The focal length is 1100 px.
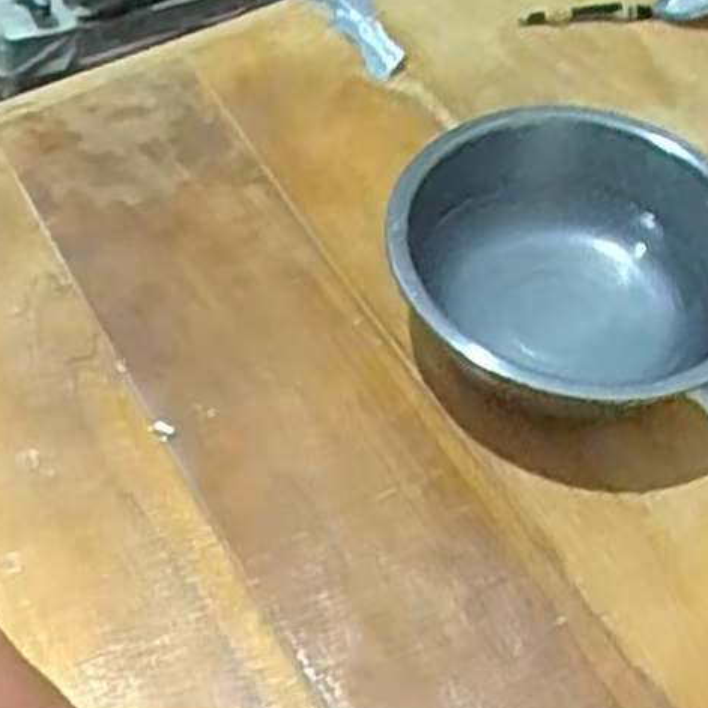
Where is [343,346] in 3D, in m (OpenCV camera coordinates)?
(-0.006, -0.005, 0.655)

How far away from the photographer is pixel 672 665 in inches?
21.55

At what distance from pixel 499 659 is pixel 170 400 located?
0.752 ft

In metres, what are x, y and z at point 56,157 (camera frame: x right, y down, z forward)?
(-0.198, -0.131, 0.727)

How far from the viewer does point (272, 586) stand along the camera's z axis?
568 mm

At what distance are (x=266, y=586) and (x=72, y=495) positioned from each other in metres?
0.119

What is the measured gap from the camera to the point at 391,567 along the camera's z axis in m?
0.574

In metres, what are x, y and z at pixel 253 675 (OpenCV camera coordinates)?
(-0.049, 0.157, 0.544)

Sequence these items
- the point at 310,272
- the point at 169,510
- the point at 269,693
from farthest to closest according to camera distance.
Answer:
the point at 310,272 → the point at 169,510 → the point at 269,693

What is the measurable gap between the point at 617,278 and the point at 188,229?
271mm

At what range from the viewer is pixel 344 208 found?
71.8 centimetres

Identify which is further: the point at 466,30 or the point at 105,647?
the point at 466,30

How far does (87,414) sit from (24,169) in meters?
0.194

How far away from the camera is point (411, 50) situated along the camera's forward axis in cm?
79.0

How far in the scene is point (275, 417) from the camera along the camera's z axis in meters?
0.629

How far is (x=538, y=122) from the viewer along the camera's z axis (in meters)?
0.630

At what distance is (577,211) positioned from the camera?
2.107 feet

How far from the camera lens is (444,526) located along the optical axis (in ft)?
1.932

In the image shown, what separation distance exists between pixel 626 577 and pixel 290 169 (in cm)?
34.4

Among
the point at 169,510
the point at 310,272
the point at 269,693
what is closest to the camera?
the point at 269,693

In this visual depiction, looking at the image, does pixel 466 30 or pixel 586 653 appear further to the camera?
pixel 466 30

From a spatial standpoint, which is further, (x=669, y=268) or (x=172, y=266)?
(x=172, y=266)

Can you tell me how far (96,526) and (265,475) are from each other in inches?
3.66
